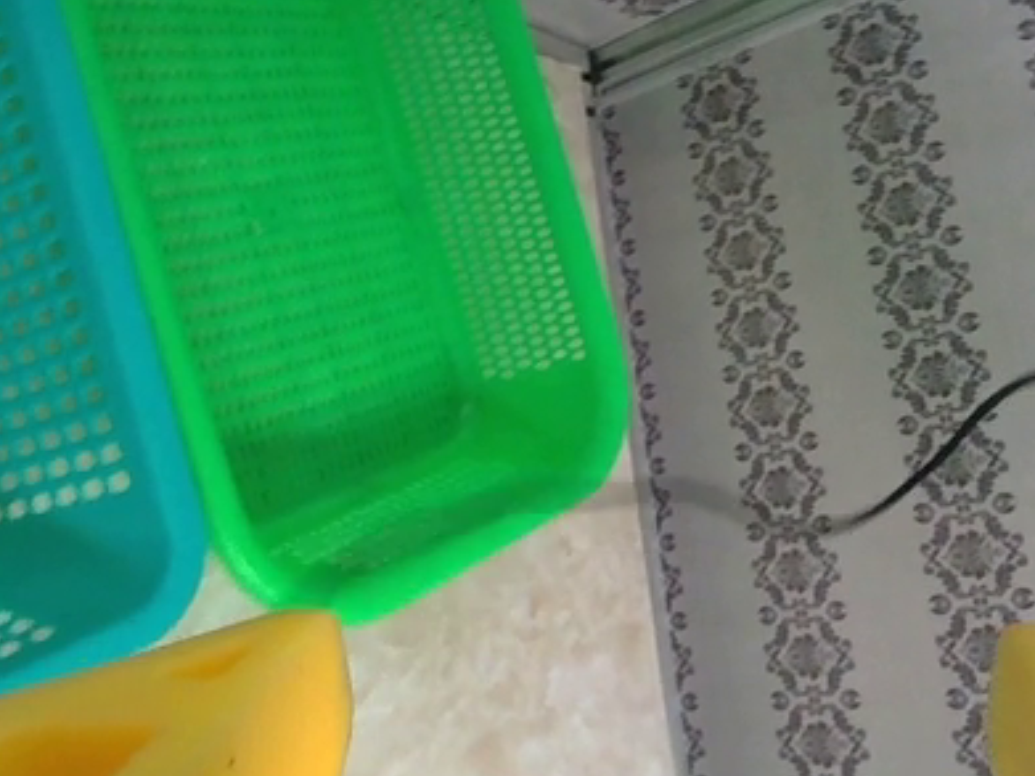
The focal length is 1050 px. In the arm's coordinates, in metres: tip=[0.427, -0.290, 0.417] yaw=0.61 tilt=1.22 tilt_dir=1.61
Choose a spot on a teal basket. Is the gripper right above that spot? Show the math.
Teal basket: pixel (19, 531)
Where the gripper would land: left of the picture
Error right in the picture ≈ 0.096 m
Error up in the picture ≈ 0.077 m
Picture right, in the arm's axes = (cos(yaw), sin(yaw)) = (cos(0.61), sin(0.61)) = (0.820, 0.573)
Picture up, in the arm's axes = (-sin(yaw), cos(yaw)) = (-0.573, 0.820)
Move = error right * picture right + error up * picture up = 0.096 * (0.820, 0.573) + 0.077 * (-0.573, 0.820) = (0.035, 0.118) m
Target = tip + move = (0.427, -0.290) + (0.035, 0.118) = (0.462, -0.172) m
Length of the move = sqrt(0.035^2 + 0.118^2) = 0.123 m
Lined up (within 0.02 m)? 0.123 >= 0.02, so no
